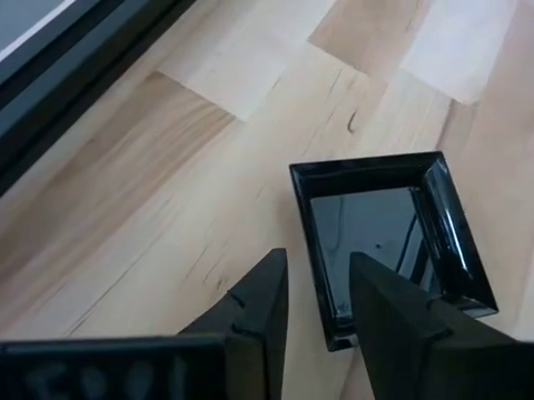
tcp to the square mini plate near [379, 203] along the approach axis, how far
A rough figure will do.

3 cm

